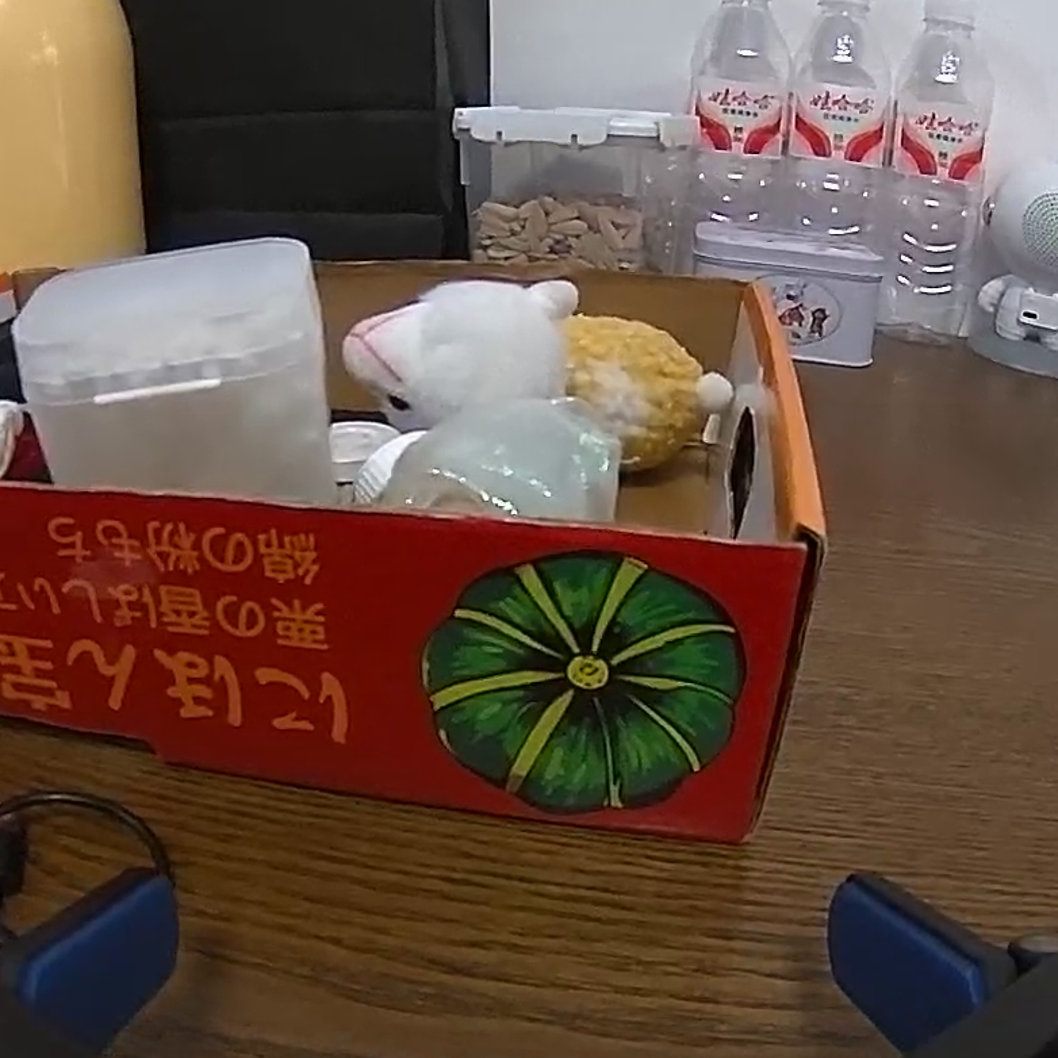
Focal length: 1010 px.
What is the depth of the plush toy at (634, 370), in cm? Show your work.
Physical span ≈ 5.4 cm
Edge pixels: (594, 317), (691, 444)
Apparent span = √((691 − 594)² + (444 − 317)²) = 160 px
Distance from the camera = focal length × physical span ÷ apparent span = 1010 × 5.4 ÷ 160 = 34.1 cm
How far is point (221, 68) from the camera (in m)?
0.52
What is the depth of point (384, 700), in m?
0.19
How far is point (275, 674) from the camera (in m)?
0.20
